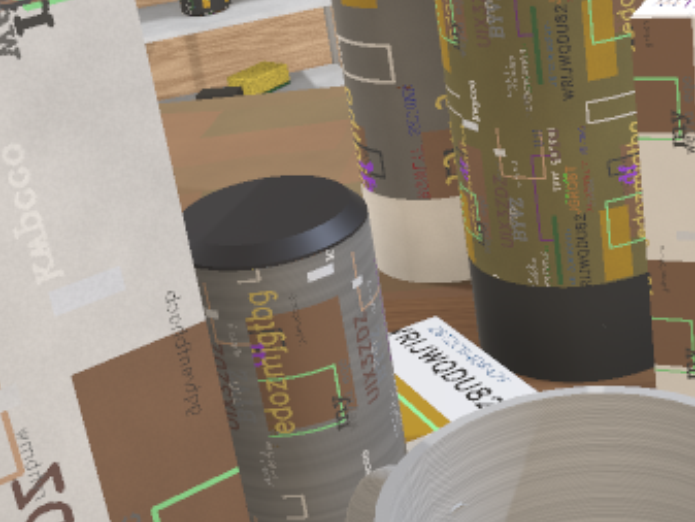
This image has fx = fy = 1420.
Along the viewing direction, how far away is the can at (300,388)?
=> I'd say 0.361 m.
Depth comparison between the spot at pixel (15,419) and the spot at pixel (254,490): which is farther?
=> The spot at pixel (254,490) lies farther out.
how far away is the spot at pixel (580,426) from the camera in this shot
=> Its depth is about 0.307 m.
